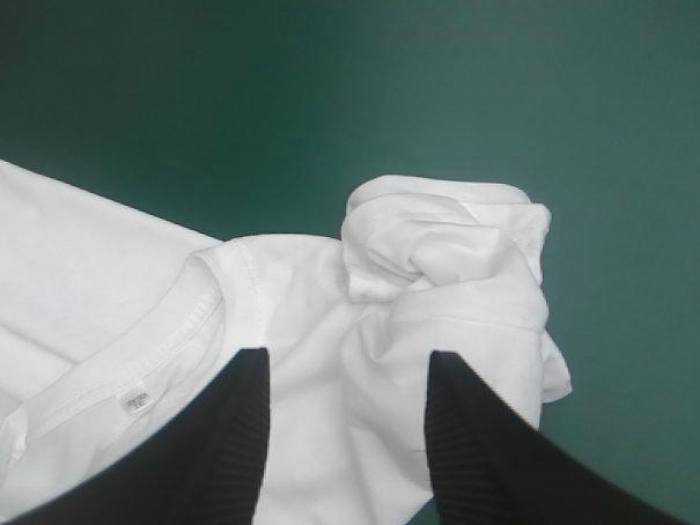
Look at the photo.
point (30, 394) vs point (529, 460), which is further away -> point (30, 394)
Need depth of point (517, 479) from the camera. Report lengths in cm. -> 7.5
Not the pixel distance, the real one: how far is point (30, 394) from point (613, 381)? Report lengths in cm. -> 33.9
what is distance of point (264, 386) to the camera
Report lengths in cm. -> 11.2
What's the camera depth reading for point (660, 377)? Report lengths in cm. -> 28.9
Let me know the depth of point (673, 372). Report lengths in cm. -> 28.8
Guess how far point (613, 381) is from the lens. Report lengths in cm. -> 29.3
